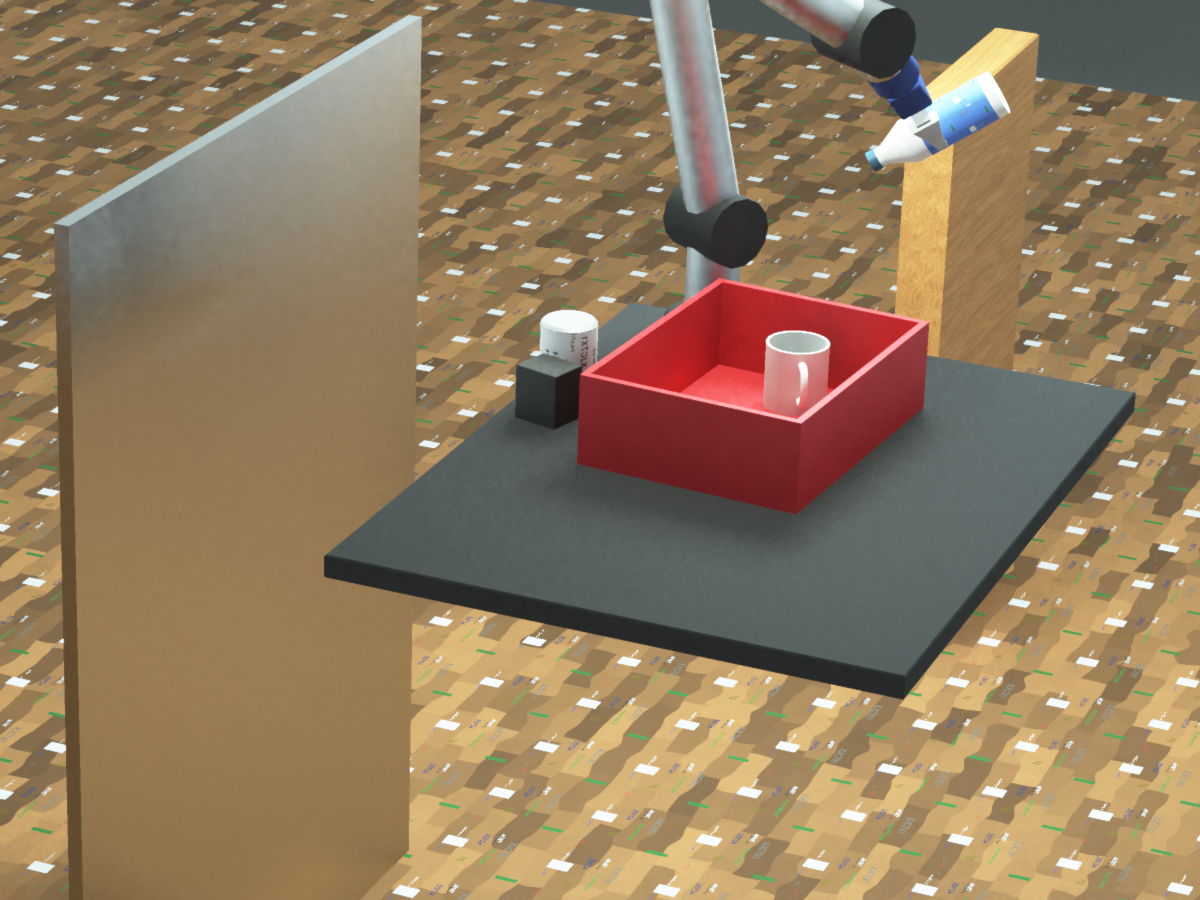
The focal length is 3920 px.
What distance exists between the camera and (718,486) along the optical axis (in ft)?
15.751

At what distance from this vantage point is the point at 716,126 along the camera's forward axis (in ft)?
16.833

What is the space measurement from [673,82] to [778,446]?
0.604 m

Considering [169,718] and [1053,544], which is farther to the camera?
[1053,544]

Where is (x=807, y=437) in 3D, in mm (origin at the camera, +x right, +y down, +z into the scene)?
(251, -15, 4744)

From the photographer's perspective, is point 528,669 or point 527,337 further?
point 527,337

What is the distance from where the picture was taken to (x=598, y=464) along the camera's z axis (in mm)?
4871

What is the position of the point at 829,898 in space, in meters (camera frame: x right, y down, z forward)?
(0.341, 0.665, 5.815)

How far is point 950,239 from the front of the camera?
629.5cm

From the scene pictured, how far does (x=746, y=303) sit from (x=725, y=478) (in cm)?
42.7

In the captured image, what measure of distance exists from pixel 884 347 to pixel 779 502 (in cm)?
39.7

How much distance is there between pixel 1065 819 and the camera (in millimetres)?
6068

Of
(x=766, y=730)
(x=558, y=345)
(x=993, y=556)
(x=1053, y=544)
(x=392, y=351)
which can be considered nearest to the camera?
(x=993, y=556)

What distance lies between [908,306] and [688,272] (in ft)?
3.800

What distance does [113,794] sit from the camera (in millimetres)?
4951

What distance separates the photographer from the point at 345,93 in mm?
5217

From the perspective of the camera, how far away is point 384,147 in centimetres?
536.5

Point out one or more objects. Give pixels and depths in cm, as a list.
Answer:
- box [547, 391]: 497.0 cm
